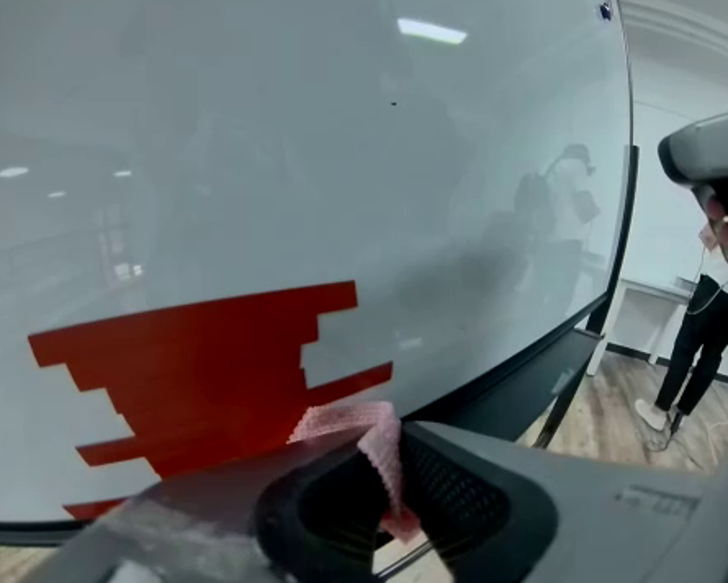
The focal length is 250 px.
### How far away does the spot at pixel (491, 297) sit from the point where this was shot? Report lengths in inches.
6.6 inches.

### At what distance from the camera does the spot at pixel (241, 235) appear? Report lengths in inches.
3.3 inches.

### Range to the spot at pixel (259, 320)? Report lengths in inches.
3.6 inches.

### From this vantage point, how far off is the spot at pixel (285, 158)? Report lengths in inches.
3.3 inches.

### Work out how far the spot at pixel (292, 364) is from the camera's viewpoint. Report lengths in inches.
4.0 inches.

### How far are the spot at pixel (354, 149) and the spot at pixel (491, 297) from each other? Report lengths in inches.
5.4 inches.

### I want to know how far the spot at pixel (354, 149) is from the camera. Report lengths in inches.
3.7 inches.

